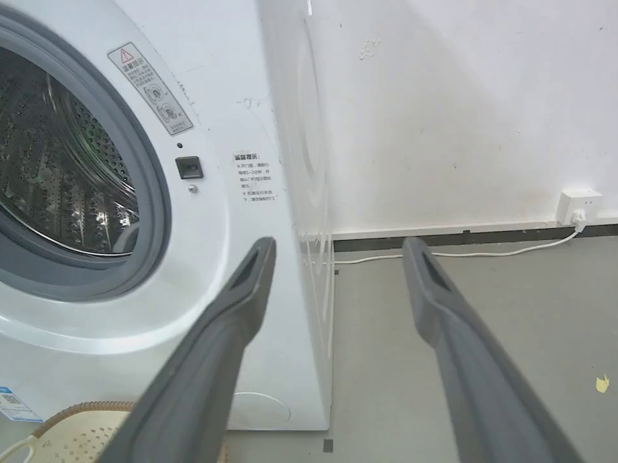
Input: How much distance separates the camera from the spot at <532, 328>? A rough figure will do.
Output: Maybe 26in.
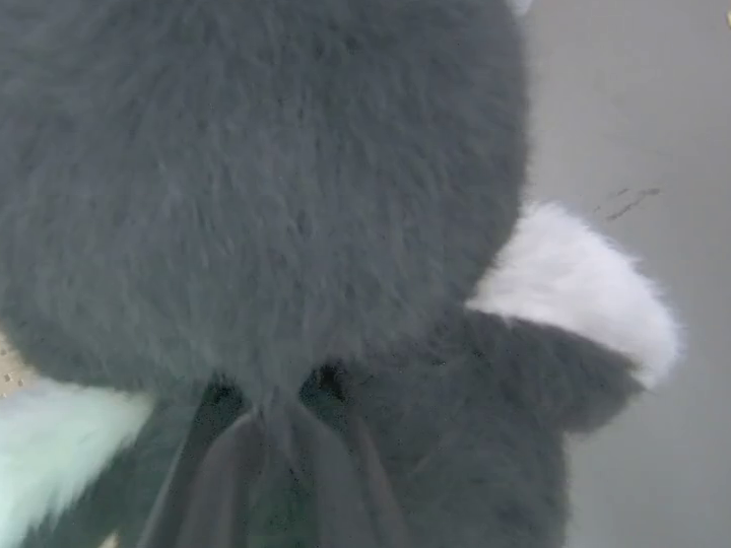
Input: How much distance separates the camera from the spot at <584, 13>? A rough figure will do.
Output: Maybe 27in.
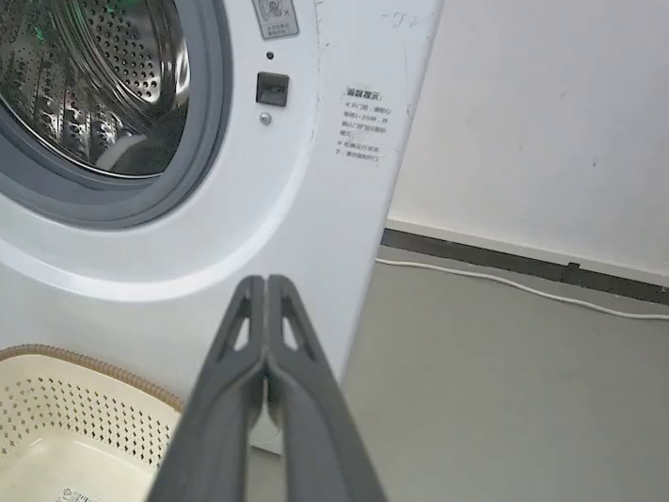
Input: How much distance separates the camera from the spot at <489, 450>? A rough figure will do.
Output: Maybe 28in.
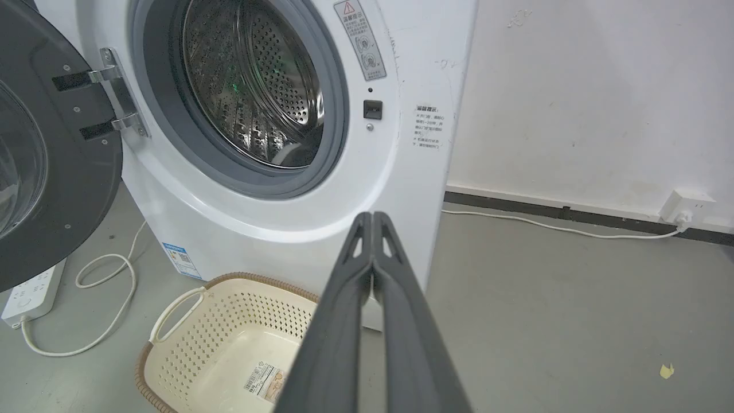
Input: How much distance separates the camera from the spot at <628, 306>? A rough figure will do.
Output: Maybe 27in.
